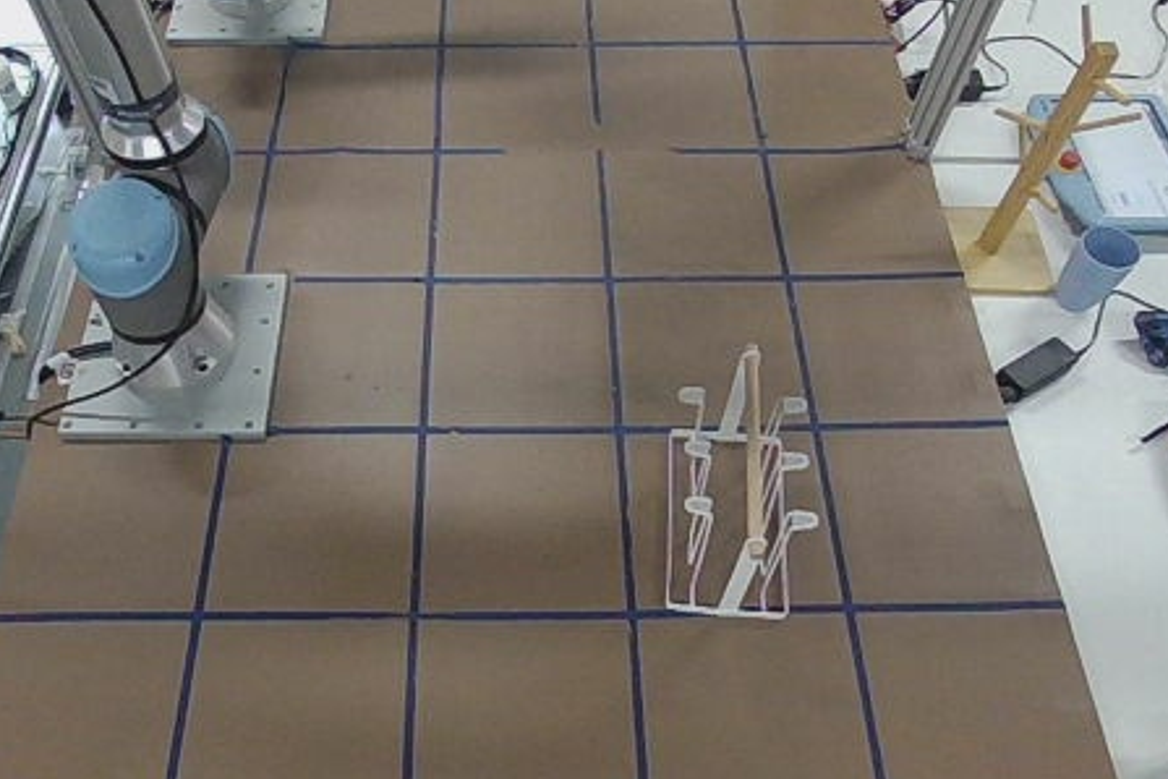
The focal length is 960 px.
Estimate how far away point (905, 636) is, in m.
1.05
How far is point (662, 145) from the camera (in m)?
1.43
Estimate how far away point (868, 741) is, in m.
0.99
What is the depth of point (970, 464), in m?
1.15
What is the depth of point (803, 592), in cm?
107.3
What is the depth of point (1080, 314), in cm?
135.4
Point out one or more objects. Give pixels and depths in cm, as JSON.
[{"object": "blue cup on desk", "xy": [1103, 254], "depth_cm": 131.0}, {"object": "white wire cup rack", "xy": [722, 526], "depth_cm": 111.0}, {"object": "wooden stand base", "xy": [1007, 244], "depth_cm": 139.6}, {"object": "black power adapter", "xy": [1056, 356], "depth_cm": 130.2}, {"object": "blue plaid pencil case", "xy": [1166, 335], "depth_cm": 130.4}]
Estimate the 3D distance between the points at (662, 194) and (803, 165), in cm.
21.4
